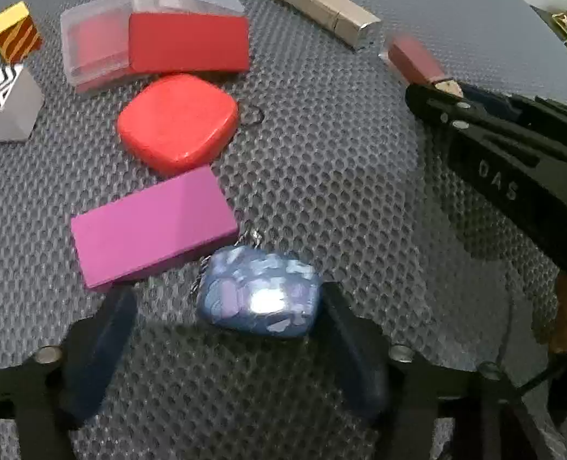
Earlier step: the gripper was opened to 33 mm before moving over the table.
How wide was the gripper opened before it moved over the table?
33 mm
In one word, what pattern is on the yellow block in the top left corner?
Stripes
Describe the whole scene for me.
A dark gripper is over a grey textured surface, with a small shiny blue item between its fingers. Nearby are a pink block, a rounded red item, a red block and a clear plastic case. Another dark mechanical part reaches in from the right, near a small reddish block.
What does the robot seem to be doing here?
It seems to be reaching to pick up the small blue item between its gripper fingers.
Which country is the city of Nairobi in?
Kenya
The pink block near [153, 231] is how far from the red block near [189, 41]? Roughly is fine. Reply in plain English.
About 9 centimetres, straight-line.
